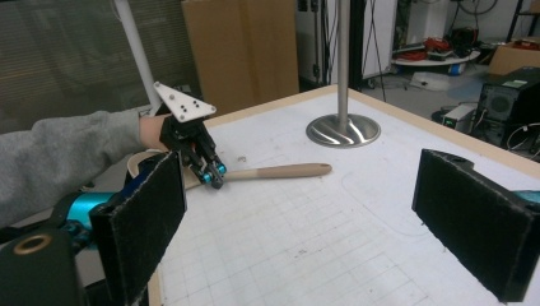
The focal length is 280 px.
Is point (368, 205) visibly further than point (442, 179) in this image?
Yes

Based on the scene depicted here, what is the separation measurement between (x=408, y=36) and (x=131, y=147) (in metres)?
3.532

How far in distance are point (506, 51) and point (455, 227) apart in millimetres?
3228

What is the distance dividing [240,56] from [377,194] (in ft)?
6.070

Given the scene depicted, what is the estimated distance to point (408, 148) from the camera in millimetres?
485

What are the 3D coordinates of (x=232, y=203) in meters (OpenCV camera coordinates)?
(-0.056, 0.076, 0.416)

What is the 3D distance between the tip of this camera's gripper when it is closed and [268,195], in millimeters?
314

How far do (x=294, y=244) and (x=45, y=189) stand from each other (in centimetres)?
36.0

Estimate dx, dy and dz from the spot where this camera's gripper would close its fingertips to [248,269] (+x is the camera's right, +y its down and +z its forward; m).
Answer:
(-0.032, 0.126, 0.201)

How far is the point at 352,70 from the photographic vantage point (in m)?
1.470

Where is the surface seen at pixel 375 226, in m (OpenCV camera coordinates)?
(0.131, 0.092, 0.345)

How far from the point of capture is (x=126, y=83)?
2.694m

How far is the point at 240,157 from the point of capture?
1.727ft

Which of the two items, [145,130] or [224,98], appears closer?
[145,130]

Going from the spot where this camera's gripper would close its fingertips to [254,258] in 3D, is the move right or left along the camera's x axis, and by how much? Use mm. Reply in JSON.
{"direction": "left", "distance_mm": 27}

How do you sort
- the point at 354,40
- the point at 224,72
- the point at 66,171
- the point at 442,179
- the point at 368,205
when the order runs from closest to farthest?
1. the point at 442,179
2. the point at 368,205
3. the point at 66,171
4. the point at 354,40
5. the point at 224,72

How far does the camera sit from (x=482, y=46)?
9.721ft

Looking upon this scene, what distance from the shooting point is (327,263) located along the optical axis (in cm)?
30.8

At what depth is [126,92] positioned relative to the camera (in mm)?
2728

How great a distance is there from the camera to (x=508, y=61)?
2.414m

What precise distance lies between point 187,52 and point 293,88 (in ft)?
3.939

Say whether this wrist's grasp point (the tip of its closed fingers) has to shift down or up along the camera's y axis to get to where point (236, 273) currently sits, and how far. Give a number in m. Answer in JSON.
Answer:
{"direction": "down", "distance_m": 0.130}

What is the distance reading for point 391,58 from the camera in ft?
9.431

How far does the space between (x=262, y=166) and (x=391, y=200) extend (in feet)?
0.707

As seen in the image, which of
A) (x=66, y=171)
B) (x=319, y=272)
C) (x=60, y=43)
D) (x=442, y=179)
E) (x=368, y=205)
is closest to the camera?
(x=442, y=179)

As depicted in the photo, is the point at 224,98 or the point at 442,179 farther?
the point at 224,98

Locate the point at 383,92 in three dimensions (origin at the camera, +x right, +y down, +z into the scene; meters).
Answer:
(1.037, -0.545, 2.509)
